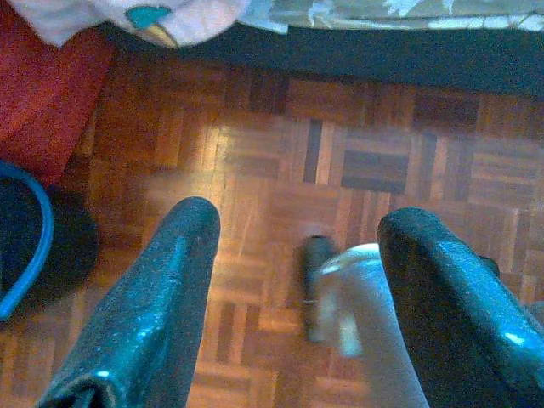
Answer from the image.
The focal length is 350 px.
<question>Tell me how much more distant the spot at pixel <169, 194> is than the spot at pixel <36, 273>. Answer in inches. Reply in plain English.</question>
<answer>It's 9.3 inches deeper.</answer>
<question>Estimate the distance between the camera and the spot at pixel <217, 377>. Answer in inches. Reply in plain English.</question>
<answer>I'd say 27.6 inches.</answer>
<question>Please report the distance between the lens and the spot at pixel <460, 145>. Answer in inches. Reply in plain English.</question>
<answer>Around 26.0 inches.</answer>
<question>what is distance of the spot at pixel <501, 160> to the camera
Answer in inches. Reply in plain English.</question>
<answer>Approximately 26.0 inches.</answer>
<question>How far do you reckon the spot at pixel <460, 145> is from the spot at pixel <217, 377>, in inches? Reply in plain English.</question>
<answer>They're about 26.7 inches apart.</answer>
